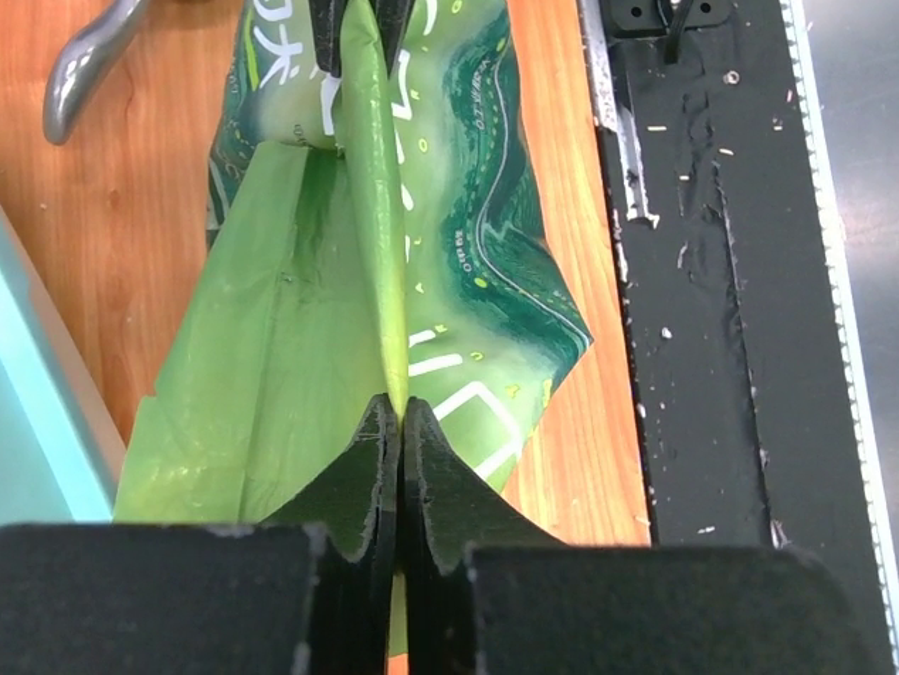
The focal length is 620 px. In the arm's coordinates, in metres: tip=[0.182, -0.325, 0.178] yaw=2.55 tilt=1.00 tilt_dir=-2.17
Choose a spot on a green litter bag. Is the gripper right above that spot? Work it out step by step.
Green litter bag: at (382, 285)
Where the gripper would land: (396, 411)
Error right in the picture ~ -0.006 m
Error up in the picture ~ 0.026 m
Picture right, in the arm's axes = (cos(yaw), sin(yaw)) = (cos(2.55), sin(2.55)) = (-0.830, 0.558)
Picture up, in the arm's axes = (-sin(yaw), cos(yaw)) = (-0.558, -0.830)
Move = error right * picture right + error up * picture up = -0.006 * (-0.830, 0.558) + 0.026 * (-0.558, -0.830) = (-0.010, -0.025) m
New position = tip + move = (0.182, -0.325) + (-0.010, -0.025) = (0.172, -0.350) m
Length of the move = sqrt((-0.010)**2 + (-0.025)**2) = 0.027 m
Lined up (within 0.02 m)? 0.027 >= 0.02, so no
